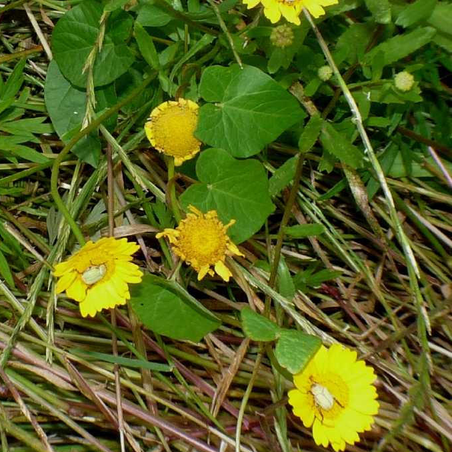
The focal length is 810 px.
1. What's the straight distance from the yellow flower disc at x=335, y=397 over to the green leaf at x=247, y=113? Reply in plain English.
I get 8.1 centimetres.
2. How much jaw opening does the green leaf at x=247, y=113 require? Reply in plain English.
About 2.5 centimetres.
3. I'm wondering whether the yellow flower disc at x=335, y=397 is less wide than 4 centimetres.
yes
